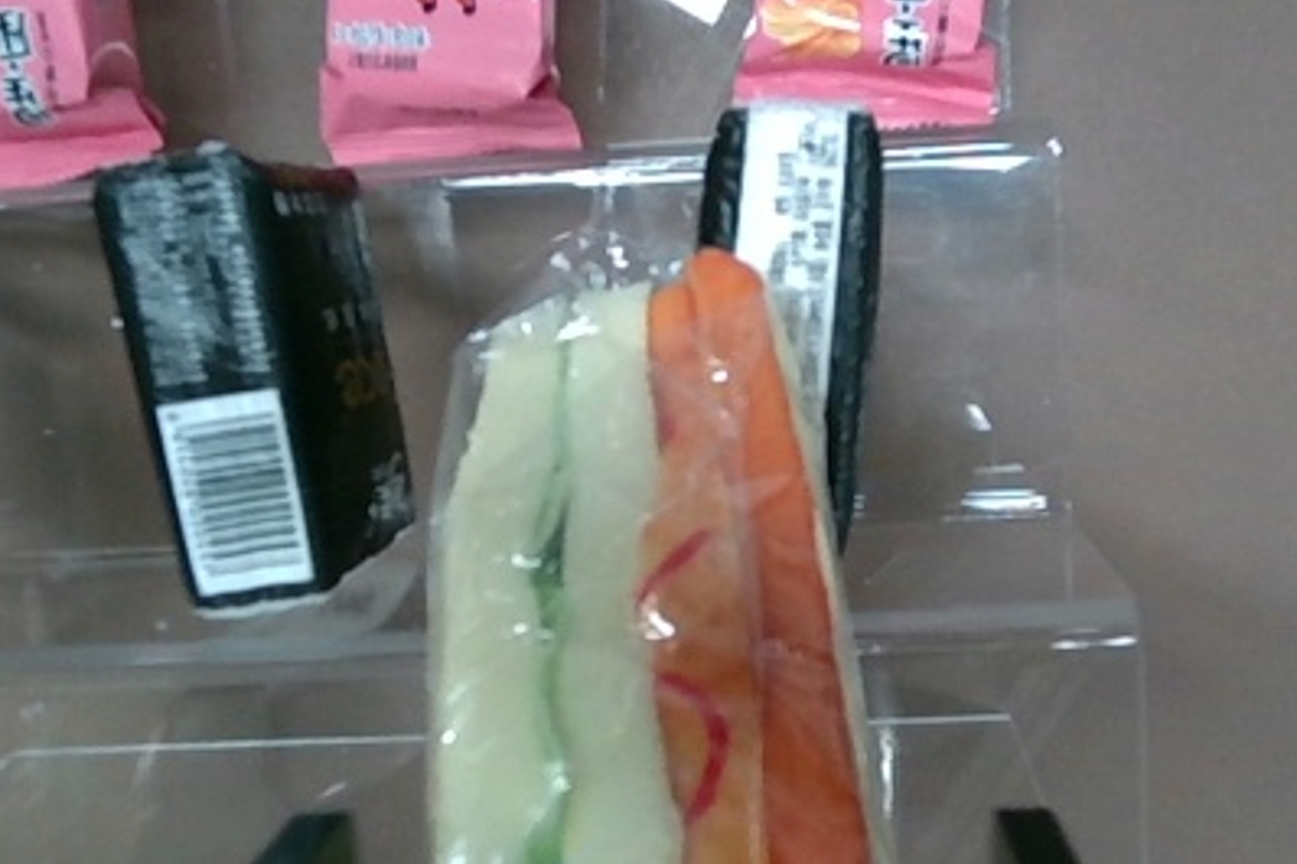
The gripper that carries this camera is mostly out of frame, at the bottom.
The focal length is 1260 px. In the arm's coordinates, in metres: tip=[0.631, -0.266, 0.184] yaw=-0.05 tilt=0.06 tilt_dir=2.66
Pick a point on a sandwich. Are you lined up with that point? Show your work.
Sandwich: pixel (676, 764)
Spot straight below the gripper: (685, 837)
Offset right in the image ≈ 0.001 m
Offset up in the image ≈ 0.016 m
Image right, in the arm's axes = (cos(yaw), sin(yaw)) = (cos(-0.05), sin(-0.05)) = (0.999, -0.050)
Image up, in the arm's axes = (-sin(yaw), cos(yaw)) = (0.050, 0.999)
Move = offset right * image right + offset up * image up = 0.001 * (0.999, -0.050) + 0.016 * (0.050, 0.999) = (0.002, 0.016) m
Goal = tip + move = (0.631, -0.266) + (0.002, 0.016) = (0.633, -0.250) m
Length of the move = sqrt(0.002^2 + 0.016^2) = 0.016 m
Lined up (within 0.02 m)? 0.016 < 0.02, so yes
